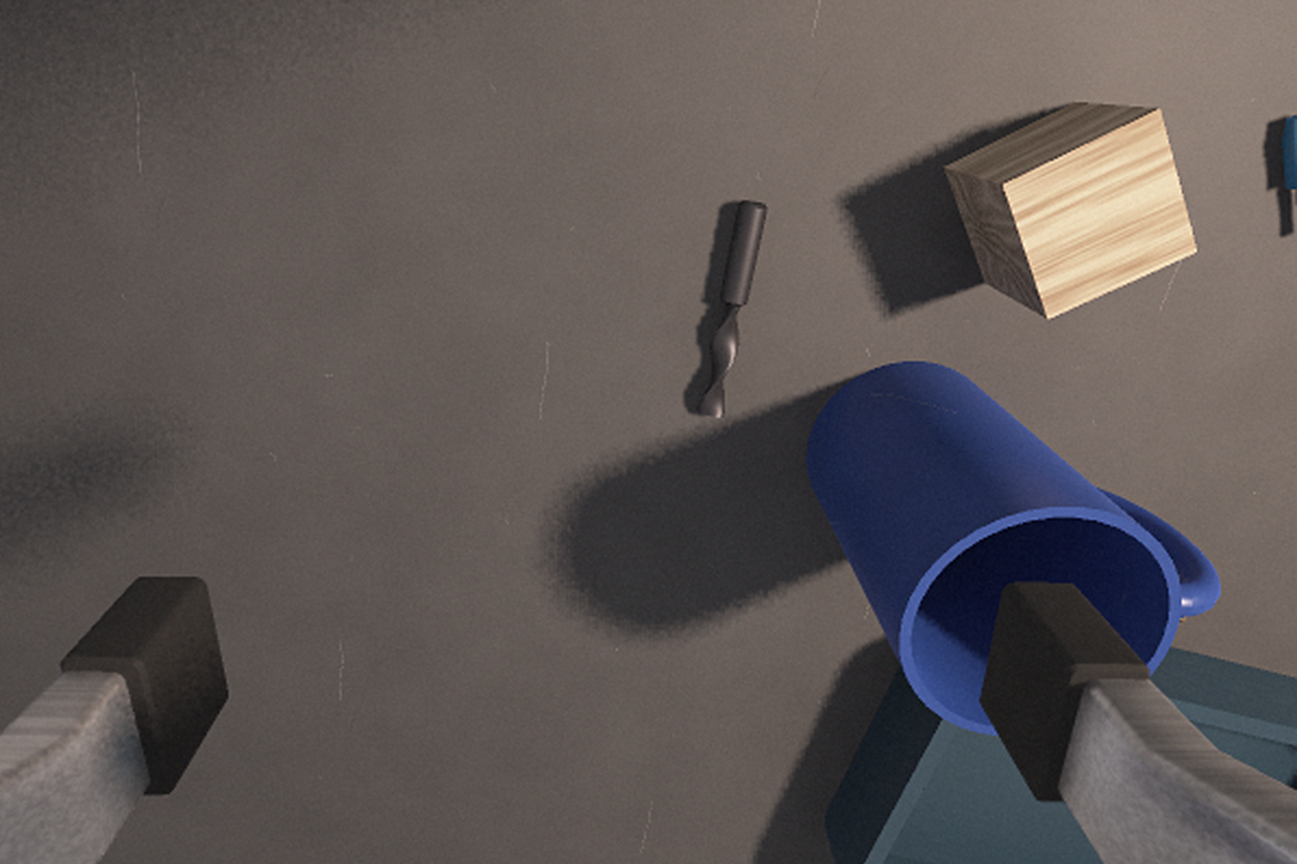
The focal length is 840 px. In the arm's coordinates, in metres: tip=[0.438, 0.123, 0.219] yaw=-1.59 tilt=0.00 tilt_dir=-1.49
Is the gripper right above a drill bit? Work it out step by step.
Drill bit: pixel (734, 299)
Going straight down, the gripper lands at: (603, 266)
Gap right in the image: about 0.046 m
Gap up in the image: about -0.009 m
Image right, in the arm's axes = (cos(yaw), sin(yaw)) = (cos(-1.59), sin(-1.59)) = (-0.019, -1.000)
Image up, in the arm's axes = (-sin(yaw), cos(yaw)) = (1.000, -0.019)
Move = gap right * image right + gap up * image up = 0.046 * (-0.019, -1.000) + (-0.009) * (1.000, -0.019) = (-0.010, -0.046) m
Goal = tip + move = (0.438, 0.123) + (-0.010, -0.046) = (0.428, 0.077) m
Length of the move = sqrt((-0.010)^2 + (-0.046)^2) = 0.047 m
Lined up (within 0.02 m)? 0.047 >= 0.02, so no
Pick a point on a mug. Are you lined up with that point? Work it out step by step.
Mug: pixel (958, 484)
Going straight down, the gripper lands at: (603, 266)
Gap right in the image: about 0.097 m
Gap up in the image: about -0.039 m
Image right, in the arm's axes = (cos(yaw), sin(yaw)) = (cos(-1.59), sin(-1.59)) = (-0.019, -1.000)
Image up, in the arm's axes = (-sin(yaw), cos(yaw)) = (1.000, -0.019)
Move = gap right * image right + gap up * image up = 0.097 * (-0.019, -1.000) + (-0.039) * (1.000, -0.019) = (-0.041, -0.096) m
Goal = tip + move = (0.438, 0.123) + (-0.041, -0.096) = (0.397, 0.027) m
Length of the move = sqrt((-0.041)^2 + (-0.096)^2) = 0.104 m
Lined up (within 0.02 m)? 0.104 >= 0.02, so no
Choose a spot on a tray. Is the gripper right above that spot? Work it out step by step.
Tray: pixel (993, 817)
Going straight down, the gripper lands at: (603, 266)
Gap right in the image: about 0.182 m
Gap up in the image: about -0.255 m
Image right, in the arm's axes = (cos(yaw), sin(yaw)) = (cos(-1.59), sin(-1.59)) = (-0.019, -1.000)
Image up, in the arm's axes = (-sin(yaw), cos(yaw)) = (1.000, -0.019)
Move = gap right * image right + gap up * image up = 0.182 * (-0.019, -1.000) + (-0.255) * (1.000, -0.019) = (-0.258, -0.177) m
Goal = tip + move = (0.438, 0.123) + (-0.258, -0.177) = (0.180, -0.054) m
Length of the move = sqrt((-0.258)^2 + (-0.177)^2) = 0.313 m
Lined up (within 0.02 m)? 0.313 >= 0.02, so no
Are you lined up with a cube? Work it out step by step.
Cube: pixel (1073, 205)
Going straight down, the gripper lands at: (603, 266)
Gap right in the image: about 0.136 m
Gap up in the image: about 0.029 m
Image right, in the arm's axes = (cos(yaw), sin(yaw)) = (cos(-1.59), sin(-1.59)) = (-0.019, -1.000)
Image up, in the arm's axes = (-sin(yaw), cos(yaw)) = (1.000, -0.019)
Move = gap right * image right + gap up * image up = 0.136 * (-0.019, -1.000) + 0.029 * (1.000, -0.019) = (0.026, -0.137) m
Goal = tip + move = (0.438, 0.123) + (0.026, -0.137) = (0.464, -0.014) m
Length of the move = sqrt(0.026^2 + (-0.137)^2) = 0.139 m
Lined up (within 0.02 m)? 0.139 >= 0.02, so no
